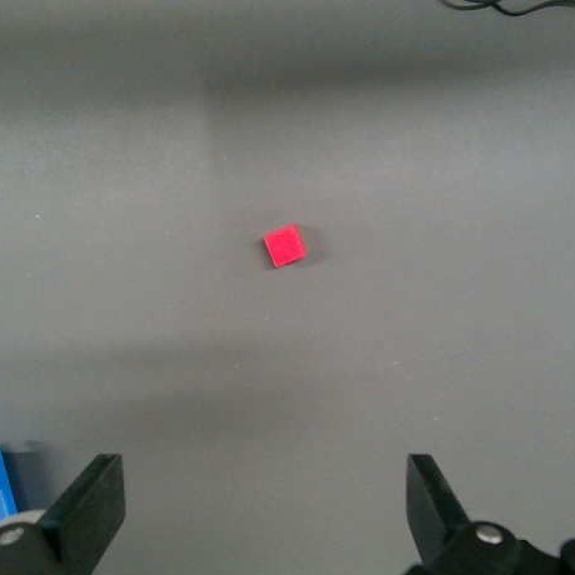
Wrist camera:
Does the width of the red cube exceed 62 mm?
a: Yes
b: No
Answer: b
